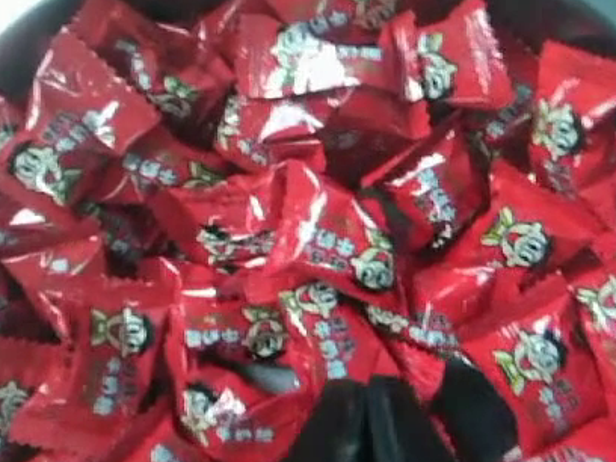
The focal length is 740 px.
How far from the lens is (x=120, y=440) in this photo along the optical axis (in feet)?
0.612

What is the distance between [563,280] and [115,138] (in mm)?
115

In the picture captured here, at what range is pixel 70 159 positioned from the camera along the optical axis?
0.186 m

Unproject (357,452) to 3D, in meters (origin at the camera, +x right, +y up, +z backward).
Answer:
(0.006, -0.027, -0.091)

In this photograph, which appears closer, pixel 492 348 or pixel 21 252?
pixel 492 348

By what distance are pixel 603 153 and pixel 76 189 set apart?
12.5cm

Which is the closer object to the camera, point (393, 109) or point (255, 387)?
point (393, 109)

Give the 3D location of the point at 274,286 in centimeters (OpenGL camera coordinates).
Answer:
(-0.9, -1.4, -19.0)

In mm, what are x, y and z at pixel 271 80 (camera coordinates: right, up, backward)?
(-9, 36, -178)

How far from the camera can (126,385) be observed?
0.623ft

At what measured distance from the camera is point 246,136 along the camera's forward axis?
18.2cm

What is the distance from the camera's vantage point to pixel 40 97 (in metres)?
0.188

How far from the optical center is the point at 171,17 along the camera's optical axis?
20.1 centimetres

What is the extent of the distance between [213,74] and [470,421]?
10.9 cm

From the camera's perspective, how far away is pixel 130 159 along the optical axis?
194mm

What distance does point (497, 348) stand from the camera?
0.175m

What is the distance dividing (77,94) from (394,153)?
3.11 inches

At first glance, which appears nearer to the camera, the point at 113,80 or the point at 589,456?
the point at 589,456

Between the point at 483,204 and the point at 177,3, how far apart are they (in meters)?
0.095

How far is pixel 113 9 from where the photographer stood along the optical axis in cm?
17.9

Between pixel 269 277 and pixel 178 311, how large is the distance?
0.028 metres
